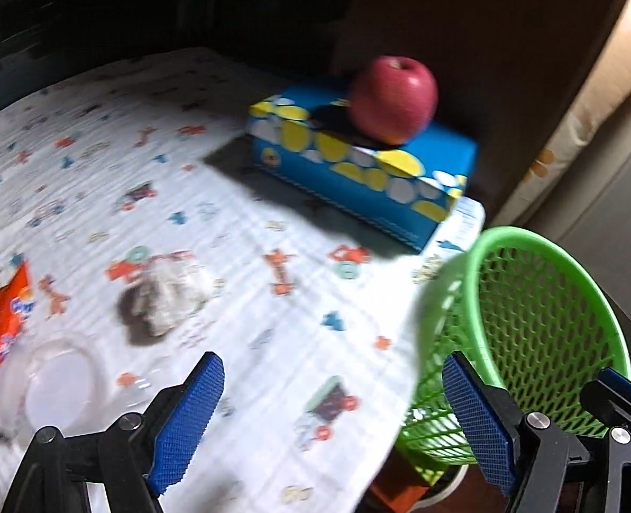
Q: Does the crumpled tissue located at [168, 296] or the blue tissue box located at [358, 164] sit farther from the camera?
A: Probably the blue tissue box.
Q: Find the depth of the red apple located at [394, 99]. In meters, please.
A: About 0.248 meters from the camera.
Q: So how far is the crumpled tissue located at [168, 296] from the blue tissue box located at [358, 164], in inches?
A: Somewhere around 7.7 inches.
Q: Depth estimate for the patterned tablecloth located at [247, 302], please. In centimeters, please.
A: Its depth is about 26.1 centimeters.
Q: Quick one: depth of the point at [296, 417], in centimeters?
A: It's roughly 20.6 centimeters from the lens.
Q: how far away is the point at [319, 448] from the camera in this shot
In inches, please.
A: Approximately 7.6 inches.
